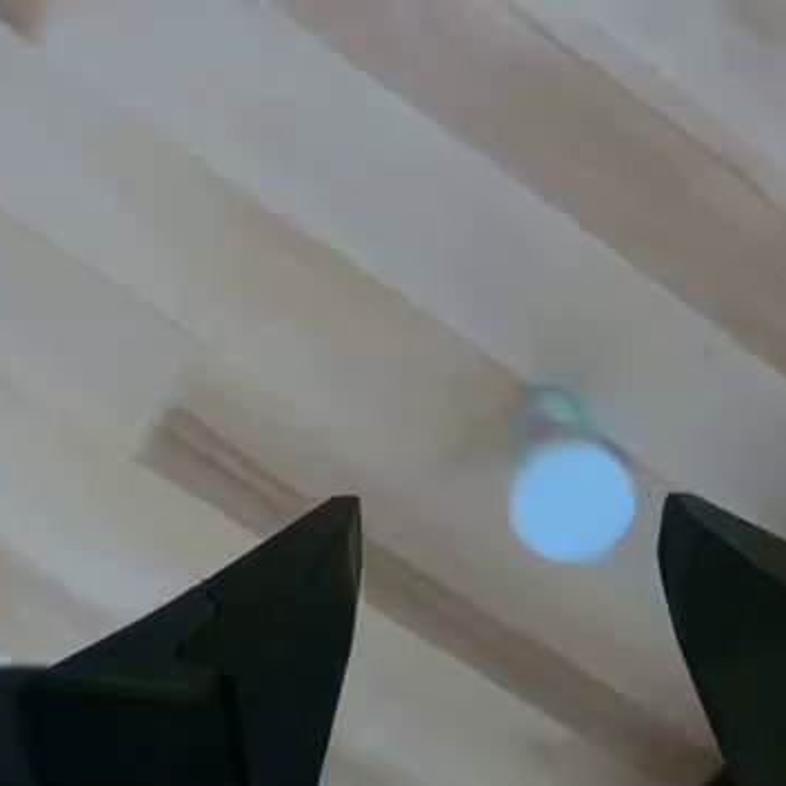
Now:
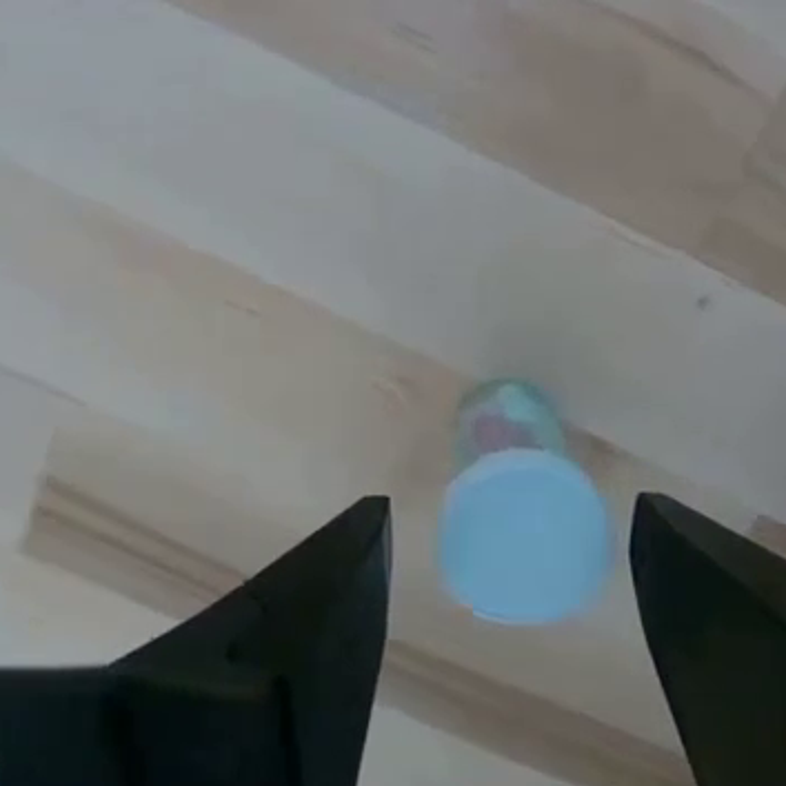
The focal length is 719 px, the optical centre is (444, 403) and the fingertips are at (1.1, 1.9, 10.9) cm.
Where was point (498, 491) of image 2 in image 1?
[556, 470]
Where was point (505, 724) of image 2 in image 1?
[508, 663]
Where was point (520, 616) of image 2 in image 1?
[568, 554]
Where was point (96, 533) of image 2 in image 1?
[202, 456]
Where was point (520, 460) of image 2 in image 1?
[574, 446]
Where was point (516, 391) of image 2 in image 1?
[557, 397]
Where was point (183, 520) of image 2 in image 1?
[276, 456]
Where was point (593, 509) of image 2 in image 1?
[625, 492]
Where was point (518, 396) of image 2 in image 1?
[558, 401]
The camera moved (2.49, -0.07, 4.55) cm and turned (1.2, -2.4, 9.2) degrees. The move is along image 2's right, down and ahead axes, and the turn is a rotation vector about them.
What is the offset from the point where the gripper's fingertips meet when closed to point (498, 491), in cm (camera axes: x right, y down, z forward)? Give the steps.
In image 1: (556, 470)
Lens distortion: small
Corrected for the turn = (556, 470) rotated by (-1.2, 2.4, -9.2) degrees = (598, 464)
Parallax in x = 598 - 498 = 100 px
Pixels from centre = 598 - 444 = 154 px
Depth = (focal length · move right - pixels from centre · move ahead) / parallax = (719 · 2.49 - 154 · 4.55) / 100 = (1790.31 - 700.7) / 100 = 1089.61 / 100 = 10.9 cm
Right of the camera = (x - centre x) · depth / focal length = (498 - 444) · 10.9 / 719 = 0.8 cm
Down from the camera = (y - centre y) · depth / focal length = (491 - 403) · 10.9 / 719 = 1.3 cm
Offset = (right, down, depth) - fingertips = (0.8, 1.3, 10.9) - (1.1, 1.9, 10.9) = (-0.3, -0.6, 0.0) cm
Would closing now pinch that exact spot? yes
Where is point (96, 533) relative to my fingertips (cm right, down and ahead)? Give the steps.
In image 1: (202, 456)
Lens distortion: small
Corrected for the turn = (202, 456) rotated by (-1.2, 2.4, -9.2) degrees = (247, 506)
Parallax in x = 247 - 96 = 151 px
Pixels from centre = 247 - 444 = -197 px
Depth = (focal length · move right - pixels from centre · move ahead) / parallax = (719 · 2.49 - (-197) · 4.55) / 151 = (1790.31 - (-896.35)) / 151 = 2686.66 / 151 = 17.8 cm
Right of the camera = (x - centre x) · depth / focal length = (96 - 444) · 17.8 / 719 = -8.6 cm
Down from the camera = (y - centre y) · depth / focal length = (533 - 403) · 17.8 / 719 = 3.2 cm
Offset = (right, down, depth) - fingertips = (-8.6, 3.2, 17.8) - (1.1, 1.9, 10.9) = (-9.7, 1.3, 6.9) cm
Would closing now pinch that exact spot? no
